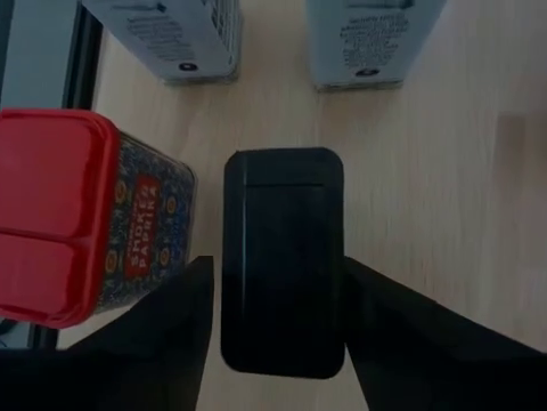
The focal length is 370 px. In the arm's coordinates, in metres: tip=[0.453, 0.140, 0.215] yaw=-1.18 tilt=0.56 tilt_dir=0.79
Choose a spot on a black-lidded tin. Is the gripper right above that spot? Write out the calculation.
Black-lidded tin: pixel (282, 263)
Spot straight below the gripper: (276, 274)
Gap right in the picture ≈ 0.005 m
Gap up in the picture ≈ 0.003 m
Picture right, in the arm's axes = (cos(yaw), sin(yaw)) = (cos(-1.18), sin(-1.18)) = (0.381, -0.925)
Picture up, in the arm's axes = (-sin(yaw), cos(yaw)) = (0.925, 0.381)
Move = gap right × picture right + gap up × picture up = 0.005 × (0.381, -0.925) + 0.003 × (0.925, 0.381) = (0.005, -0.003) m
Target = tip + move = (0.453, 0.140) + (0.005, -0.003) = (0.458, 0.137) m
Length of the move = √(0.005² + (-0.003)²) = 0.006 m
Lined up (within 0.02 m)? 0.006 < 0.02, so yes
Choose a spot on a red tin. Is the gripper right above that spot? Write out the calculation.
Red tin: pixel (62, 217)
Spot straight below the gripper: (276, 274)
Gap right in the picture ≈ -0.060 m
Gap up in the picture ≈ 0.016 m
Picture right, in the arm's axes = (cos(yaw), sin(yaw)) = (cos(-1.18), sin(-1.18)) = (0.381, -0.925)
Picture up, in the arm's axes = (-sin(yaw), cos(yaw)) = (0.925, 0.381)
Move = gap right × picture right + gap up × picture up = -0.060 × (0.381, -0.925) + 0.016 × (0.925, 0.381) = (-0.008, 0.062) m
Target = tip + move = (0.453, 0.140) + (-0.008, 0.062) = (0.445, 0.202) m
Length of the move = √((-0.008)² + 0.062²) = 0.063 m
Lined up (within 0.02 m)? 0.063 ≥ 0.02, so no
